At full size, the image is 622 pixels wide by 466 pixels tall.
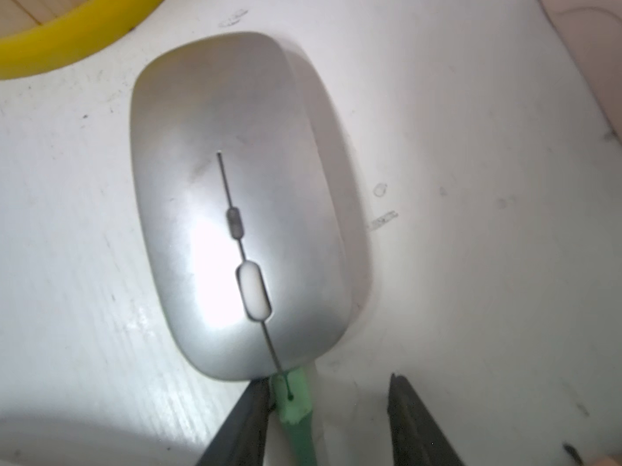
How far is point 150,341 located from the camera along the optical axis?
10.1cm

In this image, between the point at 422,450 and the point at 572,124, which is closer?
the point at 422,450

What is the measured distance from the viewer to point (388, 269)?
0.327ft

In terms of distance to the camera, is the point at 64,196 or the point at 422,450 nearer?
the point at 422,450

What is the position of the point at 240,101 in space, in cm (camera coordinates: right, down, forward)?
(-2.1, -3.8, 9.1)

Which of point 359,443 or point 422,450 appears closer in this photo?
point 422,450

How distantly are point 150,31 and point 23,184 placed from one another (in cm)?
7.0

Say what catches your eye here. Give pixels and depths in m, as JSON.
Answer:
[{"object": "pale green plug", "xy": [295, 414], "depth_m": 0.091}, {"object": "steamer basket", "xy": [47, 50], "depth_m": 0.111}, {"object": "white counter", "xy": [502, 282], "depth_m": 0.097}]

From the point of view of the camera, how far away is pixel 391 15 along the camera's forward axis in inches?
4.42

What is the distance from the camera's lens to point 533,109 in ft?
0.34

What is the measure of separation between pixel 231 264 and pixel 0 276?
0.09 m

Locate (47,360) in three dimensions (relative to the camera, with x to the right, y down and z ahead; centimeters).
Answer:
(-8.5, 3.8, 10.2)

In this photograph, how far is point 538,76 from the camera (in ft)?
0.35

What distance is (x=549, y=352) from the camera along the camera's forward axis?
94mm

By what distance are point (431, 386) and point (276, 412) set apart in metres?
0.05

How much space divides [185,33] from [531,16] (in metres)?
0.14

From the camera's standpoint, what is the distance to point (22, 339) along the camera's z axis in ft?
0.34

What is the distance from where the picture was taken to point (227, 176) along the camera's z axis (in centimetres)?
8.5
